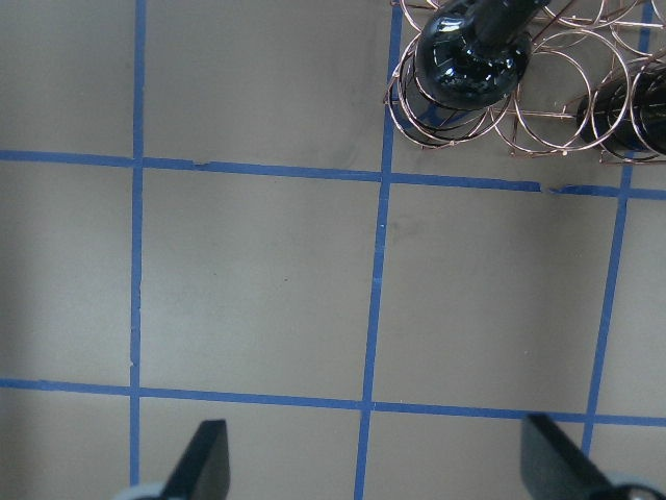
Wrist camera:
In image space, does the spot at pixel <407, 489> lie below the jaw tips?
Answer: Yes.
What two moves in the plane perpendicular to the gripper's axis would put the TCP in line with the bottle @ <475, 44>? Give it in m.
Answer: The gripper should go 0.068 metres right and 0.165 metres up.
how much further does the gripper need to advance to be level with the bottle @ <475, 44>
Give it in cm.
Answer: 13.0 centimetres forward.
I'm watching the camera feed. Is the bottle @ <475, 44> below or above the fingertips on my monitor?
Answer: The bottle @ <475, 44> appears above the fingertips in the image.
